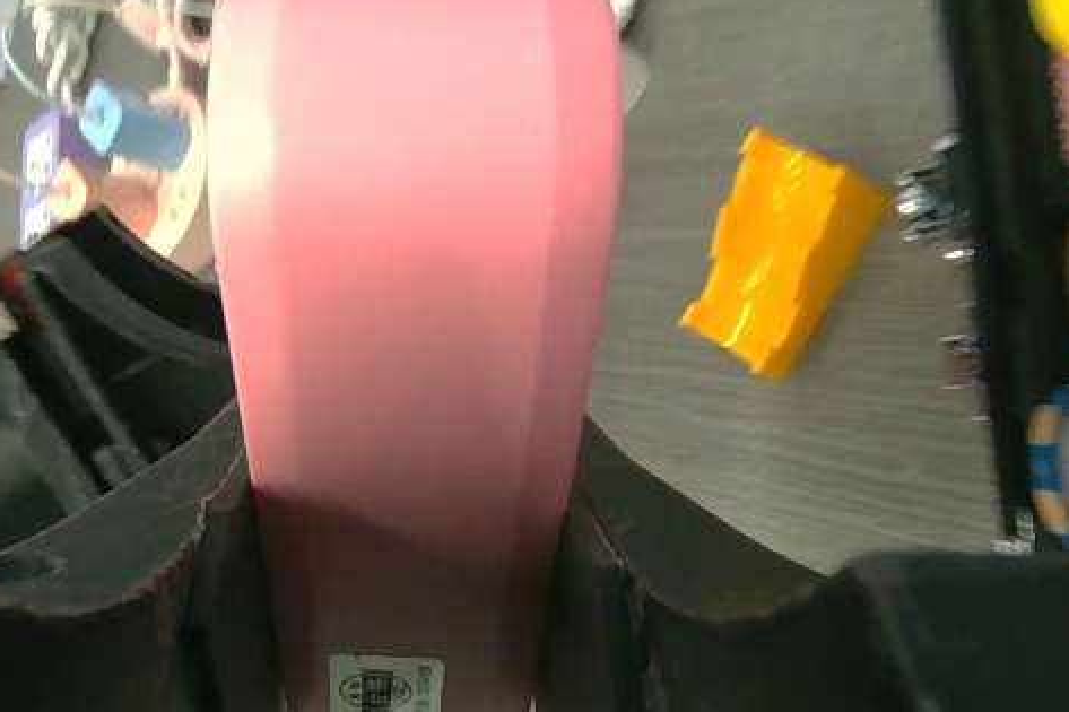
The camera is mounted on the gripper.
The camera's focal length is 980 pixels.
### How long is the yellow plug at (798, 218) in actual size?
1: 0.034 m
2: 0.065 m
2

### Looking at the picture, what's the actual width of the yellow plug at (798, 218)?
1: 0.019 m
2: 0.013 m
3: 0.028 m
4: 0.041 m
4

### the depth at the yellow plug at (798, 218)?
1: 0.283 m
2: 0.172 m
1

